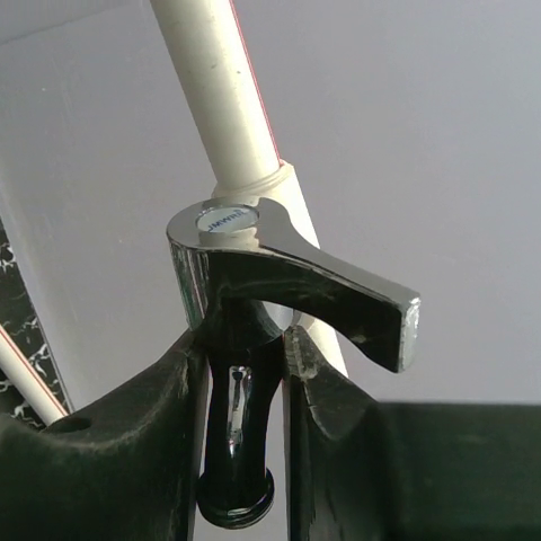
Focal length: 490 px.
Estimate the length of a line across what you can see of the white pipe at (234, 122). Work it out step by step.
Physical size ≈ 2.4 cm
Edges: (199, 135), (265, 112)
Apparent size = √((265 - 199)² + (135 - 112)²) = 70 px
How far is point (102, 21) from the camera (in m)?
0.542
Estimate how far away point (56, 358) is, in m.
0.619
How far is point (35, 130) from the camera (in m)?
0.573
